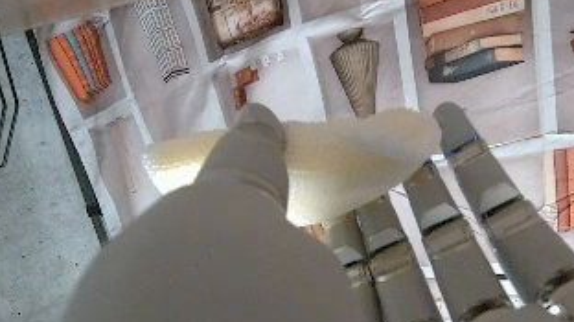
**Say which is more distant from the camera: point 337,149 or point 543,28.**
point 543,28

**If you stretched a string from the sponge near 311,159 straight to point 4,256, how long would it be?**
91.3 centimetres

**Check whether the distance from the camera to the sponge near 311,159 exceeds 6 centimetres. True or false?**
true

